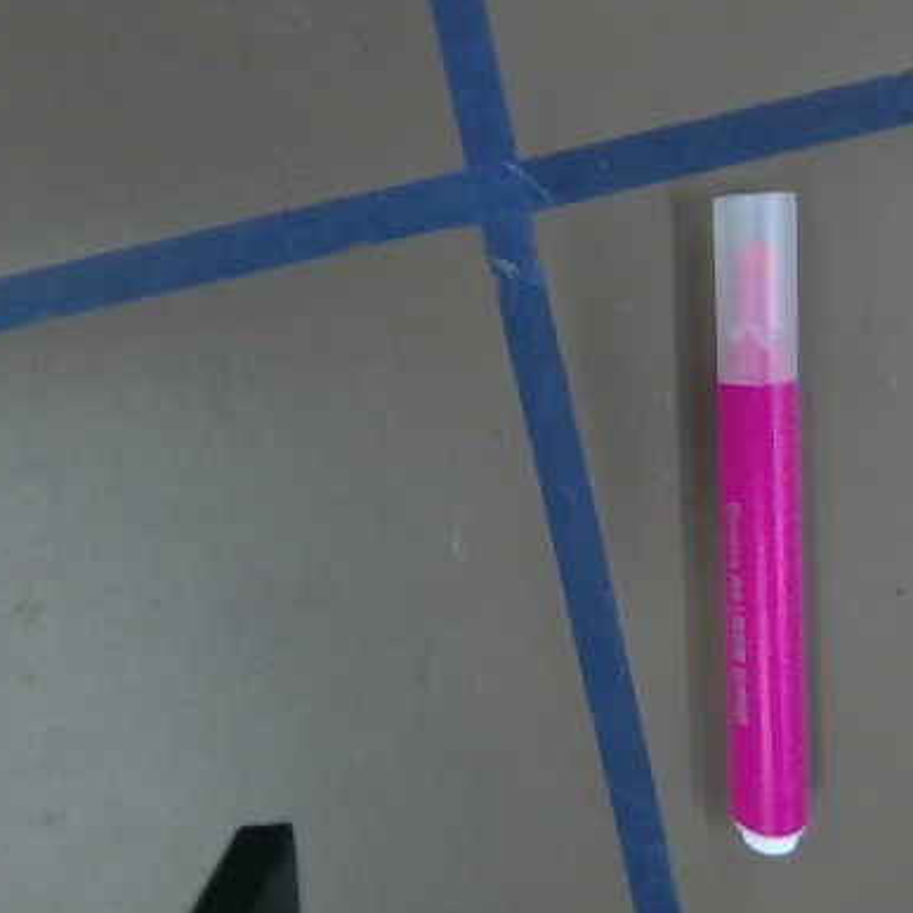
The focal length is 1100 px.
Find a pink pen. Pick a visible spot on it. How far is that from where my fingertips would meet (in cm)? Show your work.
Where the fingertips would meet: pixel (624, 846), depth: about 16.0 cm
Pink pen: pixel (756, 241), depth: about 20.4 cm
Ahead = object depth - fingertip depth = 20.4 - 16.0 = 4.4 cm
Right of the fingertips: about 2.8 cm
Down from the fingertips: about -9.7 cm
Total distance = sqrt(ahead^2 + right^2 + down^2) = sqrt(4.4^2 + 2.8^2 + (-9.7)^2) = 11.0 cm
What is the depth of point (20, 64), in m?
0.202
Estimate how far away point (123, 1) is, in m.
0.201
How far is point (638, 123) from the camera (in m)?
0.209
